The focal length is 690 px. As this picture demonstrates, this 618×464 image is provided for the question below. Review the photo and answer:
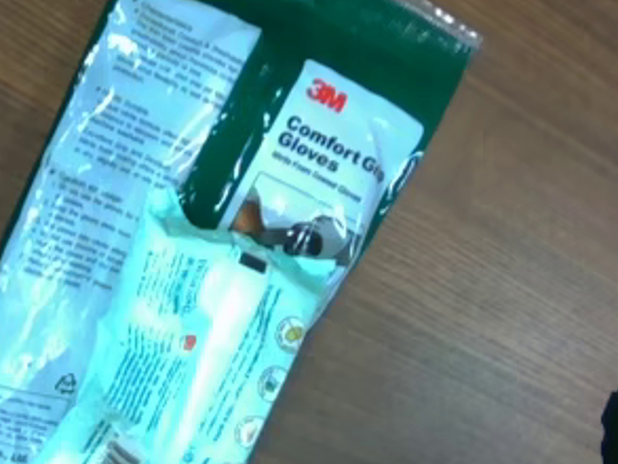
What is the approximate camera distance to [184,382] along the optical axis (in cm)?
23.9

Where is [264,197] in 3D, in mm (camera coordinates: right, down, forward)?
(-18, -14, 265)

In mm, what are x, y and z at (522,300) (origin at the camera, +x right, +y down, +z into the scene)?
(98, 31, 330)

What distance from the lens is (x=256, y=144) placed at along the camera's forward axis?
0.844 ft

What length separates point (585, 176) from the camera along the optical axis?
1.076 feet

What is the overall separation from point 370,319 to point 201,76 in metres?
0.130

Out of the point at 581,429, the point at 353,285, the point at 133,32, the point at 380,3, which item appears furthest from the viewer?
the point at 581,429

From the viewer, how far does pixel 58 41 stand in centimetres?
24.0

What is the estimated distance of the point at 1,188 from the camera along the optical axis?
24.4 cm

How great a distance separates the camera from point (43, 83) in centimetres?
24.1

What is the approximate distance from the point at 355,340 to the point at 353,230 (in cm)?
5.5

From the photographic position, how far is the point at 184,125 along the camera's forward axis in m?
0.247

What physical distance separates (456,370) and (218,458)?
0.418 ft

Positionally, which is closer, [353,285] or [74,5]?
[74,5]

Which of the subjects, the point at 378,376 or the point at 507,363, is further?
the point at 507,363

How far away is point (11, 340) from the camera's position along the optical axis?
0.784ft

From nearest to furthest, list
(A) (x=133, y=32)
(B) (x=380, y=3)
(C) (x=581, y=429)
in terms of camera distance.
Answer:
(A) (x=133, y=32), (B) (x=380, y=3), (C) (x=581, y=429)

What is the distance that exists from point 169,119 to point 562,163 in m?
0.184

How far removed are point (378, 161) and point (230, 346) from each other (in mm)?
93

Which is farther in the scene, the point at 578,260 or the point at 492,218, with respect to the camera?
the point at 578,260

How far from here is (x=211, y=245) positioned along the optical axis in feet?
0.770

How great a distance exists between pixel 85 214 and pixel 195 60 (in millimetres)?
68

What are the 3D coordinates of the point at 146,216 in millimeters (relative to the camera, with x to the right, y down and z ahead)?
(-57, -6, 237)
